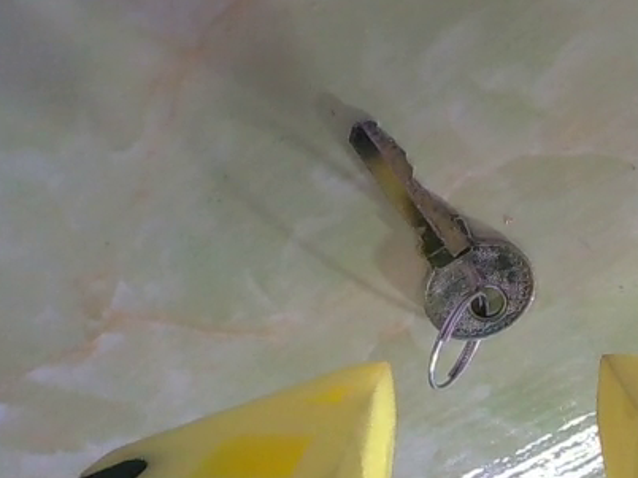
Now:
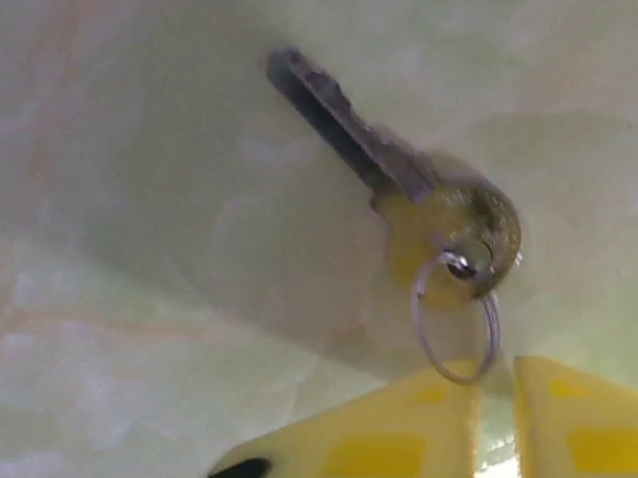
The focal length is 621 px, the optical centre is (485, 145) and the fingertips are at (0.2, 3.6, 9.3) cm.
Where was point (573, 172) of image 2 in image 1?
[585, 204]
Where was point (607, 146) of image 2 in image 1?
[613, 183]
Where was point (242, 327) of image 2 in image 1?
[304, 330]
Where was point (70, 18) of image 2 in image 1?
[178, 72]
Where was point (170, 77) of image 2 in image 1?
[257, 120]
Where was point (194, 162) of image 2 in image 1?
[273, 190]
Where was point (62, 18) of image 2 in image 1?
[171, 72]
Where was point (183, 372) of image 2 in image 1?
[251, 368]
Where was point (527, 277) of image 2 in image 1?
[545, 289]
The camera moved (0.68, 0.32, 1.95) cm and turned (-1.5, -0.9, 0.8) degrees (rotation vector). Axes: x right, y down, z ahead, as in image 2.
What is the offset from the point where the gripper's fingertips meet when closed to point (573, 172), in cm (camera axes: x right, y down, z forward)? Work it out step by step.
Same point in image 1: (585, 204)
Lens distortion: small
With the camera's turn undone = (585, 204) rotated by (1.5, 0.9, -0.8) degrees = (596, 186)
Disparity in x = 596 − 573 = 23 px
Pixels from centre = 596 − 485 = 111 px
Depth = (focal length × move right − pixels from centre × move ahead) / disparity = (621 × 0.68 − 111 × 1.95) / 23 = (422.28 − 216.45) / 23 = 205.83 / 23 = 8.9 cm
Right of the camera = (x − centre x) × depth / focal length = (573 − 485) × 8.9 / 621 = 1.3 cm
Down from the camera = (y − centre y) × depth / focal length = (172 − 145) × 8.9 / 621 = 0.4 cm
Offset = (right, down, depth) − fingertips = (1.3, 0.4, 8.9) − (0.2, 3.6, 9.3) = (1.1, -3.2, -0.4) cm
Between the fingers? no
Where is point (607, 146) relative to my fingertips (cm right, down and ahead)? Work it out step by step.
Same point in image 1: (613, 183)
Lens distortion: small
With the camera's turn undone = (613, 183) rotated by (1.5, 0.9, -0.8) degrees = (623, 165)
Disparity in y = 165 − 146 = 19 px
Pixels from centre = 165 − 145 = 20 px
Depth = (focal length × move down − pixels from centre × move ahead) / disparity = (621 × 0.32 − 20 × 1.95) / 19 = (198.72 − 39) / 19 = 159.72 / 19 = 8.4 cm
Right of the camera = (x − centre x) × depth / focal length = (607 − 485) × 8.4 / 621 = 1.7 cm
Down from the camera = (y − centre y) × depth / focal length = (146 − 145) × 8.4 / 621 = 0.0 cm
Offset = (right, down, depth) − fingertips = (1.7, 0.0, 8.4) − (0.2, 3.6, 9.3) = (1.5, -3.6, -0.9) cm
Between the fingers? no
